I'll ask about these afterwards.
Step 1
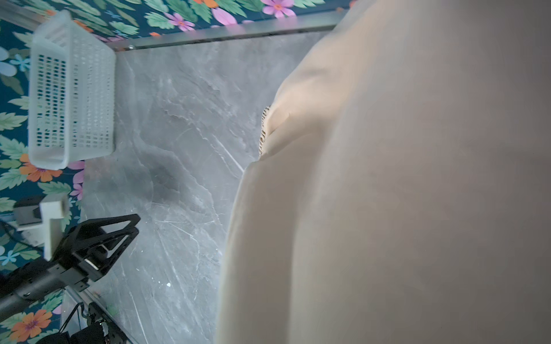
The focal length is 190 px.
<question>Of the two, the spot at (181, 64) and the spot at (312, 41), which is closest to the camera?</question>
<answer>spot at (312, 41)</answer>
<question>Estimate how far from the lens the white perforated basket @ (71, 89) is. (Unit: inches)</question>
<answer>17.2</answer>
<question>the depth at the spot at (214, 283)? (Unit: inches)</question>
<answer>15.3</answer>
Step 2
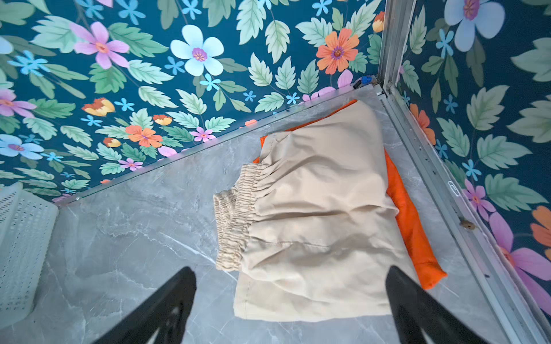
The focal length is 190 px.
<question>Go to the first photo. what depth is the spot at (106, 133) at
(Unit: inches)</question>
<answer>20.8</answer>
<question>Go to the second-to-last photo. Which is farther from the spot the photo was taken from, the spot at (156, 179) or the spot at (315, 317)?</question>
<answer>spot at (156, 179)</answer>
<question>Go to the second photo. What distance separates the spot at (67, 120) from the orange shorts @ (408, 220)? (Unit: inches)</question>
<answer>26.9</answer>
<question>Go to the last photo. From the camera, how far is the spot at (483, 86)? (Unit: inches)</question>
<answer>9.6</answer>
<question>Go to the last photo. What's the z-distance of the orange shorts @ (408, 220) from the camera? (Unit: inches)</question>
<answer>11.1</answer>
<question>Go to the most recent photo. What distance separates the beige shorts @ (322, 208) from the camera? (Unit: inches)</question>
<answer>12.1</answer>
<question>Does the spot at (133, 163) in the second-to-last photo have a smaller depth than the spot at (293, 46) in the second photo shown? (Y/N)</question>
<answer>N</answer>
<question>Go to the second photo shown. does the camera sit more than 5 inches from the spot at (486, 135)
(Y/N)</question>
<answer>Y</answer>
